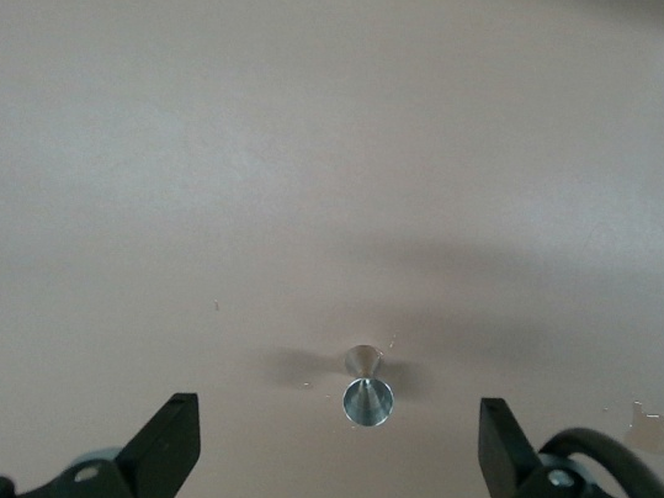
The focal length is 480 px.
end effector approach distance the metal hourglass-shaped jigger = 30.2 centimetres
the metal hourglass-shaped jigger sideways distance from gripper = right: 0.8 centimetres
